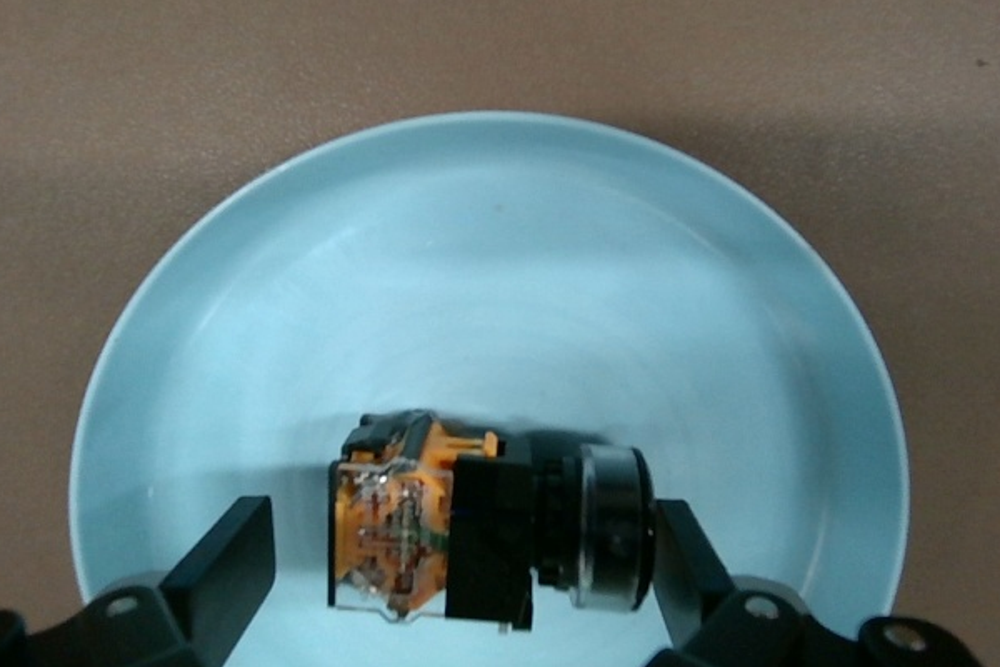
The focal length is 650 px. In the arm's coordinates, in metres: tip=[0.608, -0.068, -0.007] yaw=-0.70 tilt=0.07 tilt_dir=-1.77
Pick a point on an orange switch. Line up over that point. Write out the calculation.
Orange switch: at (415, 526)
Where the gripper would land: (463, 535)
Error right in the picture ≈ -0.008 m
Error up in the picture ≈ 0.019 m
Picture right, in the arm's axes = (cos(yaw), sin(yaw)) = (cos(-0.70), sin(-0.70)) = (0.765, -0.644)
Picture up, in the arm's axes = (-sin(yaw), cos(yaw)) = (0.644, 0.765)
Move = error right * picture right + error up * picture up = -0.008 * (0.765, -0.644) + 0.019 * (0.644, 0.765) = (0.006, 0.020) m
Target = tip + move = (0.608, -0.068) + (0.006, 0.020) = (0.614, -0.048) m
Distance to move = sqrt(0.006^2 + 0.020^2) = 0.021 m
Lined up already (within 0.02 m)? 0.021 >= 0.02, so no
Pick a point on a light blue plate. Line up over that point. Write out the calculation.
Light blue plate: at (515, 250)
Where the gripper would land: (463, 535)
Error right in the picture ≈ 0.014 m
Error up in the picture ≈ 0.073 m
Picture right, in the arm's axes = (cos(yaw), sin(yaw)) = (cos(-0.70), sin(-0.70)) = (0.765, -0.644)
Picture up, in the arm's axes = (-sin(yaw), cos(yaw)) = (0.644, 0.765)
Move = error right * picture right + error up * picture up = 0.014 * (0.765, -0.644) + 0.073 * (0.644, 0.765) = (0.058, 0.047) m
Target = tip + move = (0.608, -0.068) + (0.058, 0.047) = (0.666, -0.021) m
Distance to move = sqrt(0.058^2 + 0.047^2) = 0.075 m
Lined up already (within 0.02 m)? 0.075 >= 0.02, so no
